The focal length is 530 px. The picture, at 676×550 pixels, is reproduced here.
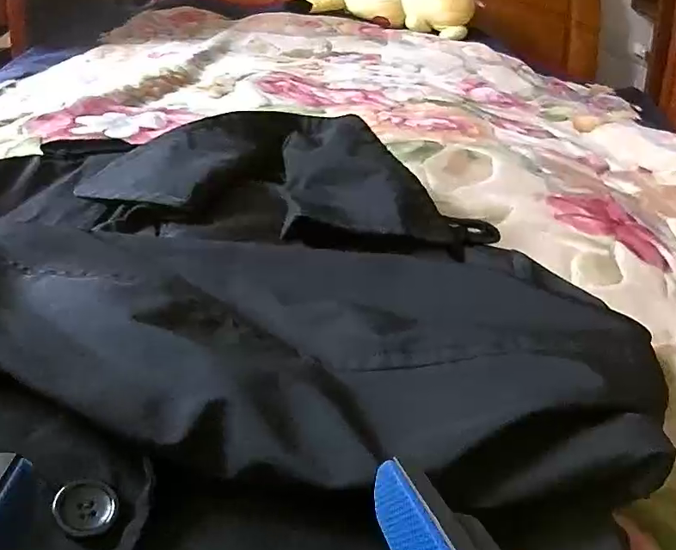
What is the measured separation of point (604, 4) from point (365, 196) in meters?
1.67

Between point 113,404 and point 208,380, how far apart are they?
36mm

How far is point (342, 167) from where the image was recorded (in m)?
0.36

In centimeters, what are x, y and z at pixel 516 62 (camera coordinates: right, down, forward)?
(49.9, -55.8, 127.9)

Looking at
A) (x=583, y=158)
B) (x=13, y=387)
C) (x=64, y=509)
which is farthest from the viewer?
(x=583, y=158)

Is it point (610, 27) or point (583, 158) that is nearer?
point (583, 158)

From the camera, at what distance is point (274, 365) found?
0.639 ft

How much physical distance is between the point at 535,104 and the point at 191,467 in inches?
42.55

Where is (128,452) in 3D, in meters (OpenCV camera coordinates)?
(-0.078, 0.067, 0.181)

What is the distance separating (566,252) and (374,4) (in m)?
1.16

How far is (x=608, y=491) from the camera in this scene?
18.4 cm

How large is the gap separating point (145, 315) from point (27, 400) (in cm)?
6.4

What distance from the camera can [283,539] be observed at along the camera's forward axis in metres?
0.17

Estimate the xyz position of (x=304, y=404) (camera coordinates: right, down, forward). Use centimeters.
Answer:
(-1.1, 4.6, 18.4)

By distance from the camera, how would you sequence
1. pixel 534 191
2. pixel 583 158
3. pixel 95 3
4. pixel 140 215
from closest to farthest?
pixel 140 215
pixel 534 191
pixel 583 158
pixel 95 3

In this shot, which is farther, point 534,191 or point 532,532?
point 534,191

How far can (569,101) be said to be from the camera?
1153 mm

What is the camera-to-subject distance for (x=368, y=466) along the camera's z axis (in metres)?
0.17

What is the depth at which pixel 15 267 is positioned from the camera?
0.20 m

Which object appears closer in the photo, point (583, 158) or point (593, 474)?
point (593, 474)

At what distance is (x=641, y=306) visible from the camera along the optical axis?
378 mm

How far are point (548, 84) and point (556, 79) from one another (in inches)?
4.84

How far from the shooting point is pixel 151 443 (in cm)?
16.8
